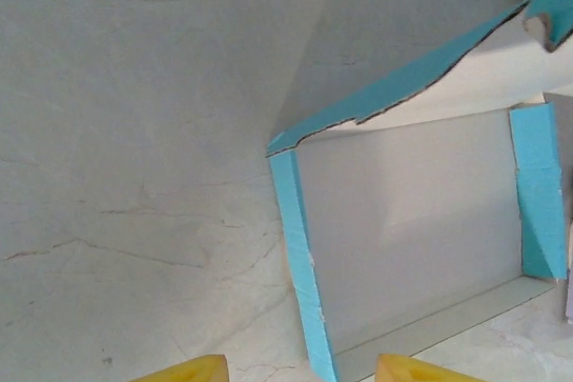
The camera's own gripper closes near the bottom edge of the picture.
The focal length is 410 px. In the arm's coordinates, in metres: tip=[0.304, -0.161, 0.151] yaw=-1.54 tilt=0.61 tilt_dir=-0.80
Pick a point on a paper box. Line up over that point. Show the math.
Paper box: pixel (417, 186)
Spot straight below the gripper: (181, 278)
Offset right in the image ~ 0.151 m
Offset up in the image ~ 0.046 m
Image right, in the arm's axes = (cos(yaw), sin(yaw)) = (cos(-1.54), sin(-1.54)) = (0.031, -1.000)
Image up, in the arm's axes = (-sin(yaw), cos(yaw)) = (1.000, 0.031)
Move = offset right * image right + offset up * image up = 0.151 * (0.031, -1.000) + 0.046 * (1.000, 0.031) = (0.051, -0.150) m
New position = tip + move = (0.304, -0.161) + (0.051, -0.150) = (0.355, -0.311) m
Distance to move = sqrt(0.051**2 + (-0.150)**2) = 0.158 m
Lined up before moving (within 0.02 m)? 0.158 >= 0.02, so no
